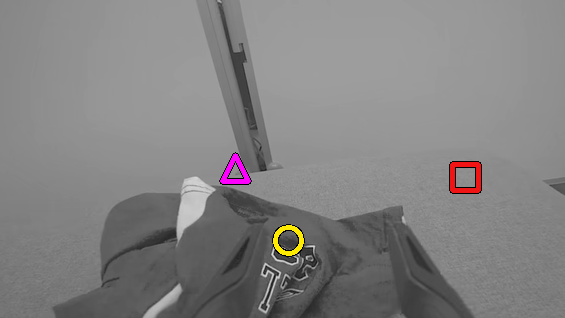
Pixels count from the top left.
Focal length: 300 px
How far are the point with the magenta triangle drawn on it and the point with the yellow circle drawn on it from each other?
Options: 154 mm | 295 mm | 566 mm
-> 566 mm
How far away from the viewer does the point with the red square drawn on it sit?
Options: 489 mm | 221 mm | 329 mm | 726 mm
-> 329 mm
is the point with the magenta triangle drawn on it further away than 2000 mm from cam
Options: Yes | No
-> No
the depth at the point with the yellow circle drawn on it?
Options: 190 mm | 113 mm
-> 190 mm
